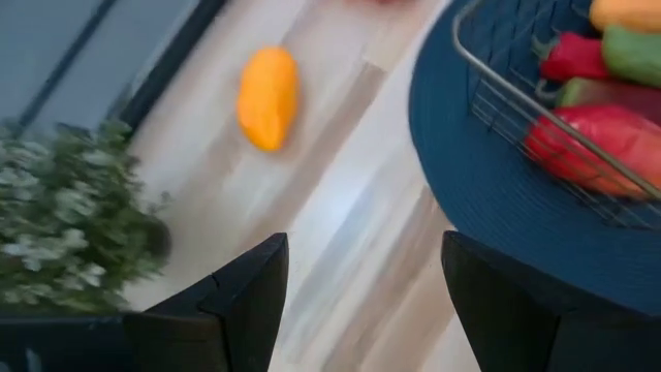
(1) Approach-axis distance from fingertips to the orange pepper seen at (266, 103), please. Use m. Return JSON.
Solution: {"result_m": 0.234}
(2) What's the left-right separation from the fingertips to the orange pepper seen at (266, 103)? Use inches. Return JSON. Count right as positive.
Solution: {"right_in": -3.0}
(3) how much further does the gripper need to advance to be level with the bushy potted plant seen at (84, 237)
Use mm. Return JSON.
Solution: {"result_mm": 85}
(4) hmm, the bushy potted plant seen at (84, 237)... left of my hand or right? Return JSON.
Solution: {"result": "left"}
